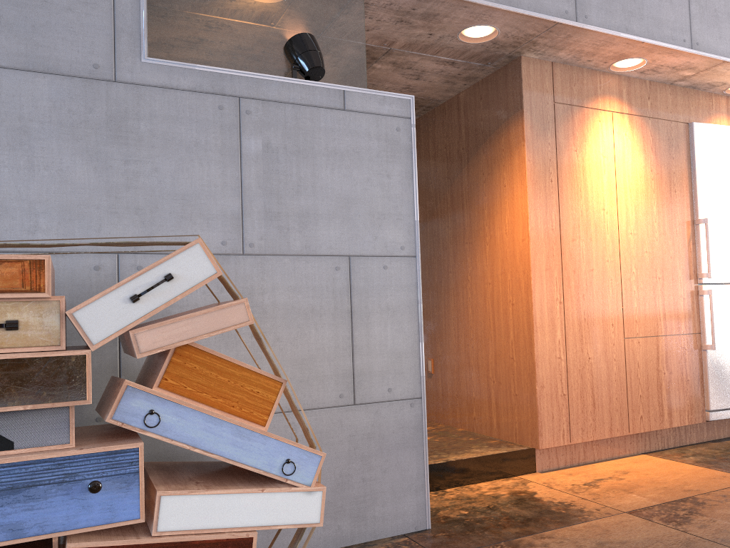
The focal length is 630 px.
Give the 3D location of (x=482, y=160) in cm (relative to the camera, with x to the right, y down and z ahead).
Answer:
(65, -92, 453)

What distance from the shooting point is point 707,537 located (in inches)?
111

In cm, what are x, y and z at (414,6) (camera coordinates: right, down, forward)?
(12, -153, 343)

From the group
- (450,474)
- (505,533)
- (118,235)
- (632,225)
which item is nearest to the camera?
(118,235)

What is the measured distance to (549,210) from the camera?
13.7 feet

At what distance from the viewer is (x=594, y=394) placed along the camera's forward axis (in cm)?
426

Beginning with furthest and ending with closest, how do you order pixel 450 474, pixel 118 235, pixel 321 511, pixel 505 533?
pixel 450 474 > pixel 505 533 > pixel 118 235 > pixel 321 511

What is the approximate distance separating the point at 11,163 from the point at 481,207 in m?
3.01

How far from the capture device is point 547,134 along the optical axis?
13.8 feet

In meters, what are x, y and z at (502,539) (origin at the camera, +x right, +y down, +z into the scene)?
(0.51, 1.15, 2.89)

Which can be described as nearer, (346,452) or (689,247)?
(346,452)

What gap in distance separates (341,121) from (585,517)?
229 centimetres

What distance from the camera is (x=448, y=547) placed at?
2.82 m

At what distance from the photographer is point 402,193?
123 inches

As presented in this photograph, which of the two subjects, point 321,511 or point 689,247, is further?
point 689,247

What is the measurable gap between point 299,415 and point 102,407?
0.64 m

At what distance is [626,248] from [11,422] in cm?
391

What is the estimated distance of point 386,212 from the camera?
3.07 m

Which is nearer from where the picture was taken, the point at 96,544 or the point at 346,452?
the point at 96,544

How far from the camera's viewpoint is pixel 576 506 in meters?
3.34

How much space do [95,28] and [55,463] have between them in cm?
174

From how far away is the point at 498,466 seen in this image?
394 cm

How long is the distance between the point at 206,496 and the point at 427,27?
2888mm
